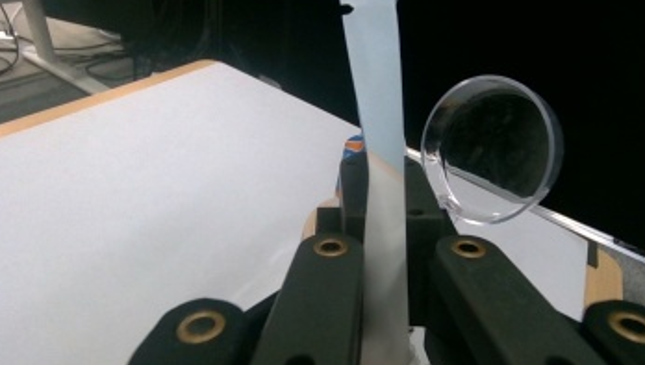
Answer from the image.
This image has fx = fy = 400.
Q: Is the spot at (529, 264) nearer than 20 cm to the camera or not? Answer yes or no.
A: No.
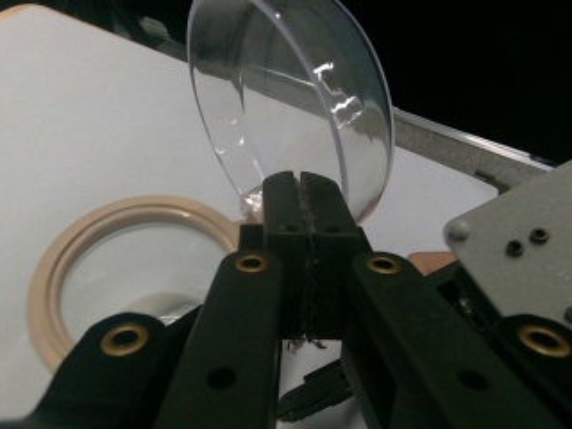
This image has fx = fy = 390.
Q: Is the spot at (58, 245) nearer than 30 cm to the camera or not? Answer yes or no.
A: Yes.
